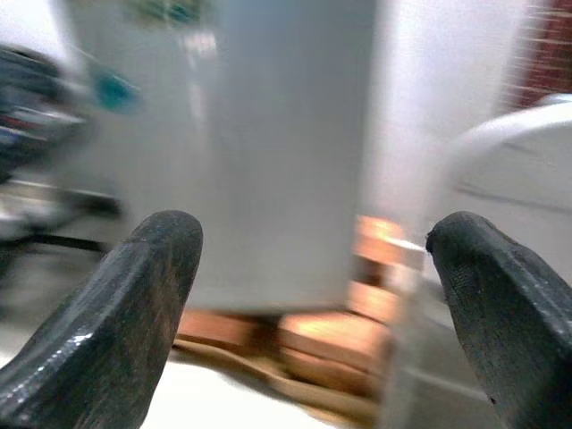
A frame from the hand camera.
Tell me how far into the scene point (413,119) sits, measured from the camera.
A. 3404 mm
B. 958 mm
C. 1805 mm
B.
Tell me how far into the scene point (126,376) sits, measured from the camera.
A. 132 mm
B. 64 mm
B.
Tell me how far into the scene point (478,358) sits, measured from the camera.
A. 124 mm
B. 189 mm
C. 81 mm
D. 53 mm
C.
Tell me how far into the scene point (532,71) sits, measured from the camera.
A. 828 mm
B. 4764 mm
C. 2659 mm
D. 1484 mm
A.
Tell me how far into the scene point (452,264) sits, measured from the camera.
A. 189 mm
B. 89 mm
B.
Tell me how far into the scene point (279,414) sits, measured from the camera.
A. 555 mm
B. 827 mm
B.
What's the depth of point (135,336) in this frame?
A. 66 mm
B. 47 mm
A.
